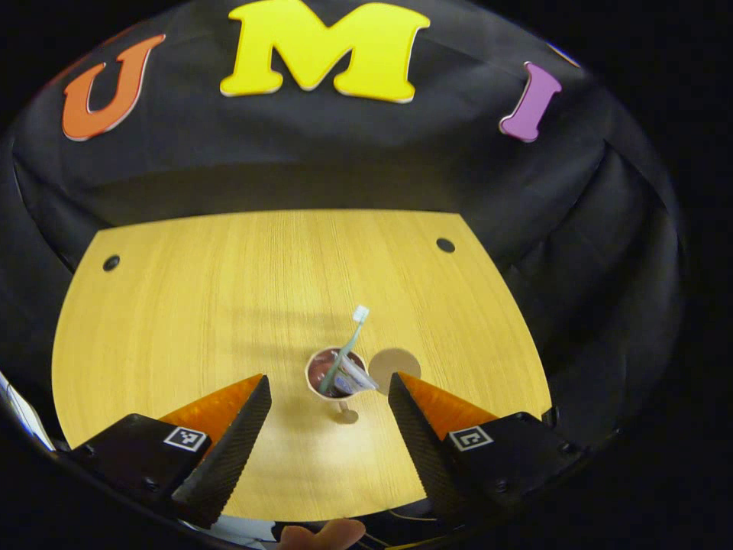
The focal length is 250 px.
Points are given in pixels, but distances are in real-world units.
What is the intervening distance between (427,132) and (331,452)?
0.69 m

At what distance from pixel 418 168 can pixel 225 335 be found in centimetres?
55.8

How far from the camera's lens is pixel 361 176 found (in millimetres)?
512

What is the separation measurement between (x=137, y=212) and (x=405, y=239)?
2.265ft

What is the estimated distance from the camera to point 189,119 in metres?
0.27

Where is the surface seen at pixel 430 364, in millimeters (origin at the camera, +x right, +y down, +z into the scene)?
(120, 181, 405)

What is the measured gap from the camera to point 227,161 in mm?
379

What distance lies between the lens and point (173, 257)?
41.6 centimetres

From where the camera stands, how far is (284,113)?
33.6 cm

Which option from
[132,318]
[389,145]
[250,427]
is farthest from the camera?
[389,145]

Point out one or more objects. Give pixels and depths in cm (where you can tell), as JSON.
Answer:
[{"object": "wooden table", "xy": [192, 306], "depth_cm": 35.8}, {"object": "round brown coaster", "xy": [395, 360], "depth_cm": 39.7}, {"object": "toothbrush", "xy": [347, 350]}, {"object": "toothpaste tube", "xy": [351, 380], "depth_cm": 22.9}]

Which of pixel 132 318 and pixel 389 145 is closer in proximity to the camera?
pixel 132 318

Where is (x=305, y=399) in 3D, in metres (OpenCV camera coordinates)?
(-0.087, 0.212, 0.314)

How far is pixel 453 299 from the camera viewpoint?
523 millimetres

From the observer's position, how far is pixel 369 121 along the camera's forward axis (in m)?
0.40

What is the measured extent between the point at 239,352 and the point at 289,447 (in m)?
0.19

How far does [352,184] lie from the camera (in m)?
0.53

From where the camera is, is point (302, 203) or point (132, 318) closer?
point (132, 318)
